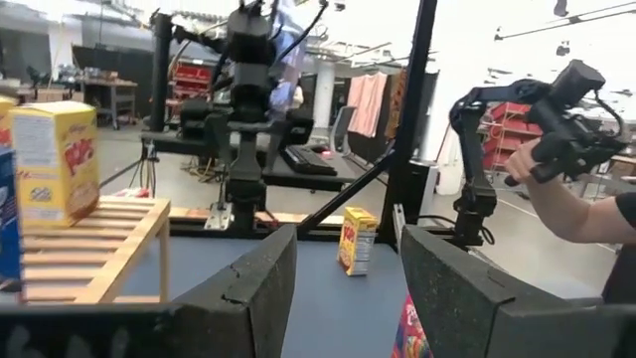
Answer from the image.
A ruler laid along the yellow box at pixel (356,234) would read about 131 millimetres.
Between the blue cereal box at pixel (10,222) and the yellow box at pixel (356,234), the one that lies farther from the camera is the yellow box.
